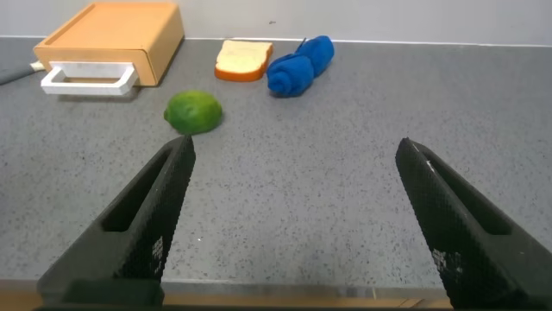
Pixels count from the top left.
- Need the closer of the point at <354, 56> and the point at <489, 261> to the camera.
Options: the point at <354, 56> | the point at <489, 261>
- the point at <489, 261>
- Out of the point at <201, 163> and the point at <309, 242>, which is closer in?
Options: the point at <201, 163> | the point at <309, 242>
- the point at <309, 242>
- What distance separates the point at <226, 174> from the camera?
Options: 23 cm | 39 cm | 67 cm
- 39 cm
- How far is the point at <354, 56> away from the point at <53, 220>?
Options: 61 cm | 184 cm | 106 cm
- 61 cm
- Checking: how far is the point at <201, 163> from the point at <209, 143>?
Options: 4 cm | 6 cm
- 4 cm
